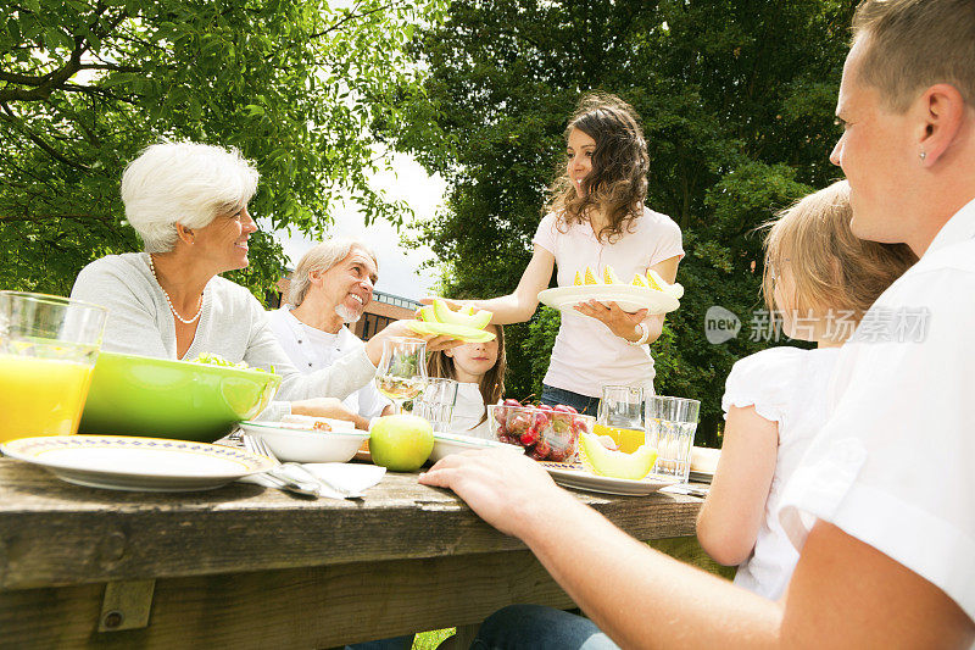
[INFO] Euclidean distance the napkin seen at x=334, y=478 to the white plate seen at x=605, y=482: 0.466 meters
[INFO] estimated depth of the spot at x=82, y=342: 0.980 meters
[INFO] nearest pick (the white bowl seen at x=307, y=443, the plate of melon slices seen at x=617, y=292): the white bowl
[INFO] the napkin seen at x=334, y=478 compared to the white plate seen at x=605, y=482, nearer: the napkin
[INFO] viewer distance to the fork seen at x=294, y=468: 1.018 meters
[INFO] distance camera to the green salad bowl seen at x=171, y=396: 1.115 meters
[INFO] the spot at x=191, y=239 distance to camera: 2.193 meters
